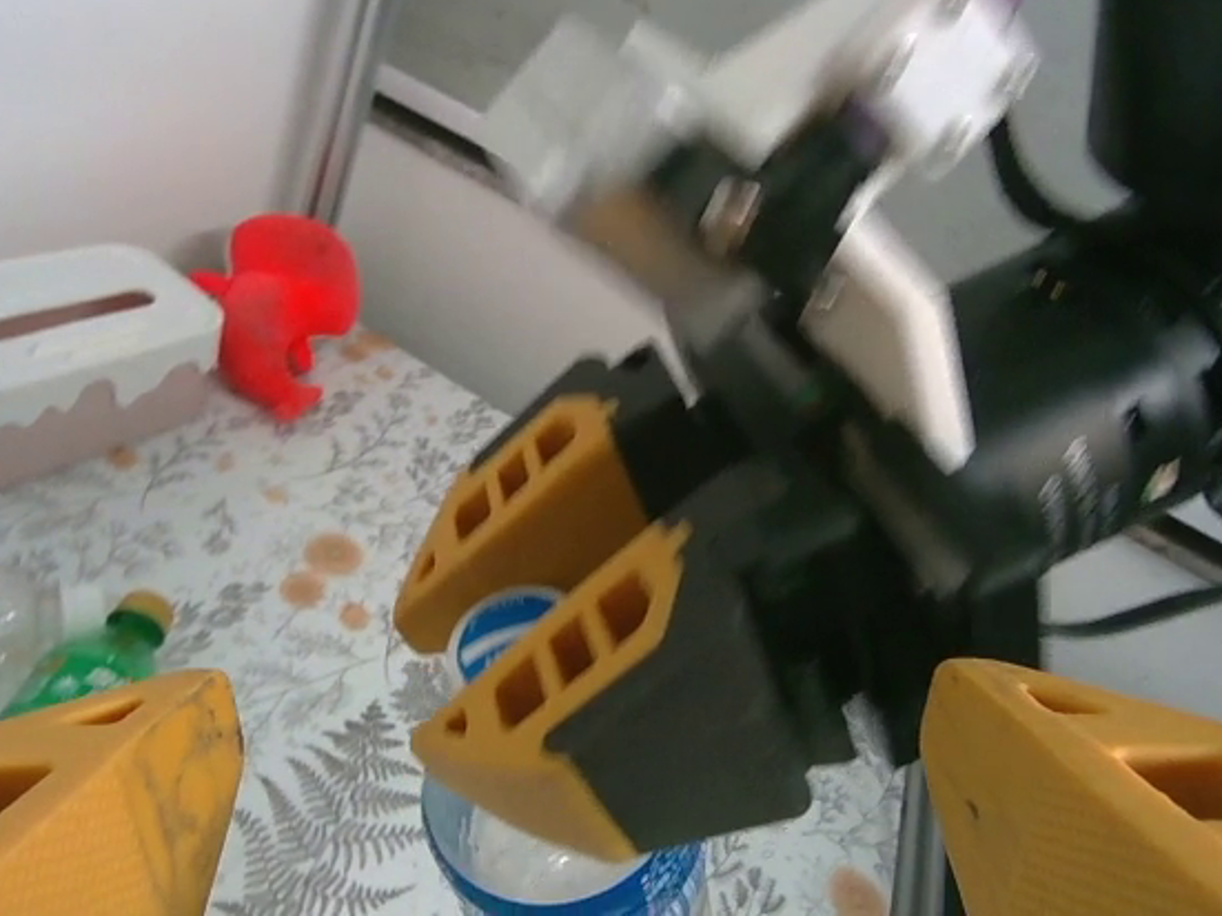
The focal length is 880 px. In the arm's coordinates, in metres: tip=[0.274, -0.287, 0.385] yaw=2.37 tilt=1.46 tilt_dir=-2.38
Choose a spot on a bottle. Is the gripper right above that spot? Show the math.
Bottle: at (531, 879)
Spot straight below the gripper: below the image
Offset right in the image ≈ 0.023 m
Offset up in the image ≈ 0.034 m
Image right, in the arm's axes = (cos(yaw), sin(yaw)) = (cos(2.37), sin(2.37)) = (-0.717, 0.697)
Image up, in the arm's axes = (-sin(yaw), cos(yaw)) = (-0.697, -0.717)
Move = offset right × image right + offset up × image up = 0.023 × (-0.717, 0.697) + 0.034 × (-0.697, -0.717) = (-0.040, -0.008) m
Goal = tip + move = (0.274, -0.287) + (-0.040, -0.008) = (0.234, -0.295) m
Length of the move = √((-0.040)² + (-0.008)²) = 0.041 m
Lined up (within 0.02 m)? 0.041 ≥ 0.02, so no
